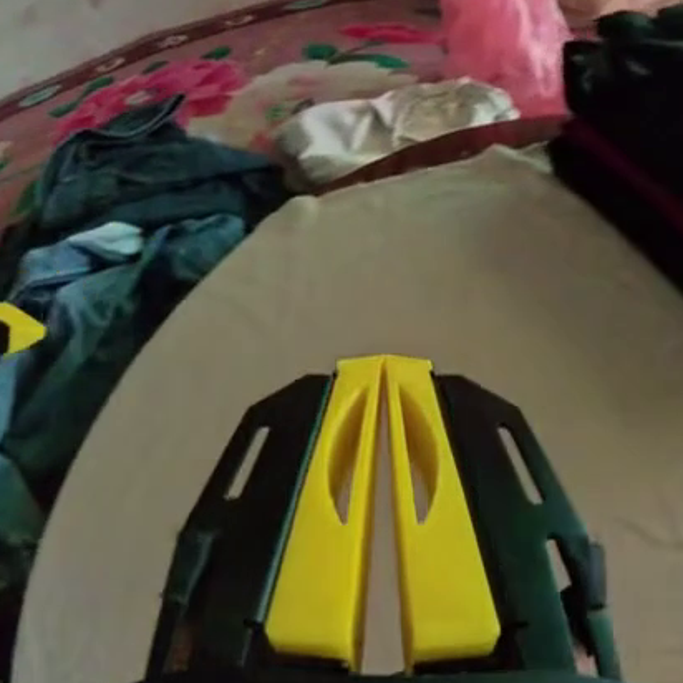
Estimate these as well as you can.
Quick one: how much further out is the spot at (203, 15) than the spot at (542, 388)?
A. 1642 mm
B. 963 mm
A
camera to the spot at (634, 131) distance pls
A. 243 mm
B. 1648 mm
C. 460 mm
D. 871 mm
C
Could you estimate how far the spot at (503, 150) is from the camera?
A. 644 mm
B. 358 mm
A
From the camera's point of view, is the spot at (53, 518) or the spot at (199, 206) farther away?
A. the spot at (199, 206)
B. the spot at (53, 518)
A
What is the direct line distance between the spot at (53, 518) and the spot at (203, 15)?
A. 1258 mm
B. 2527 mm
C. 626 mm
B
Give the depth of the spot at (58, 518) relative to the camera.
A. 389 mm
B. 642 mm
A
